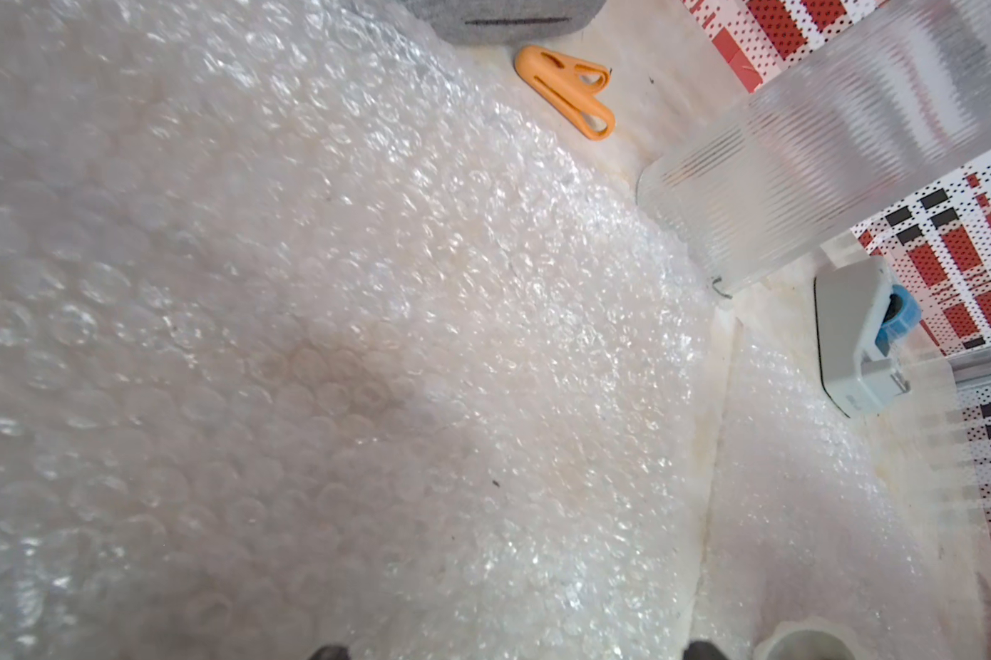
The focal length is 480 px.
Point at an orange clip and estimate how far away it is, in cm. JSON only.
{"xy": [556, 74], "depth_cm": 23.6}
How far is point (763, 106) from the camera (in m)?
0.235
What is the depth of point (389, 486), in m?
0.144
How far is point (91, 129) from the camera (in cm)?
12.0
